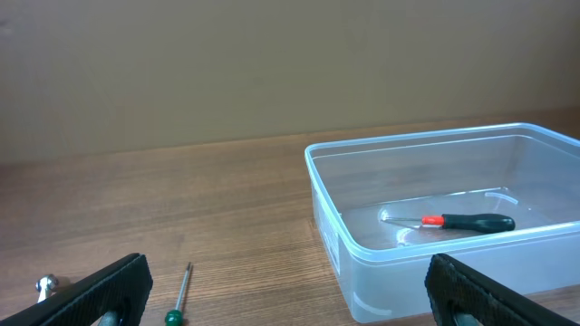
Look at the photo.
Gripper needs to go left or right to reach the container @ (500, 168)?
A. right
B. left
A.
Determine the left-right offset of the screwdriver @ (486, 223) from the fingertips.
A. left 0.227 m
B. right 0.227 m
B.
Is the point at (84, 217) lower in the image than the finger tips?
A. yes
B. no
B.
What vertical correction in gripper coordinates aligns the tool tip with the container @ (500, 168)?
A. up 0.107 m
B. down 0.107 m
B.
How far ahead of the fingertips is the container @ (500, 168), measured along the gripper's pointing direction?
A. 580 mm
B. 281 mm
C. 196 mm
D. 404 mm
B.
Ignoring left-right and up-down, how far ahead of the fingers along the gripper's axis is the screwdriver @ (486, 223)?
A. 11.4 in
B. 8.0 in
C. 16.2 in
B.
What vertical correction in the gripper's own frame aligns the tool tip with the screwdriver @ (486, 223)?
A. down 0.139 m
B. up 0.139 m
A.
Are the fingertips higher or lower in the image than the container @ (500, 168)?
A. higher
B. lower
B.
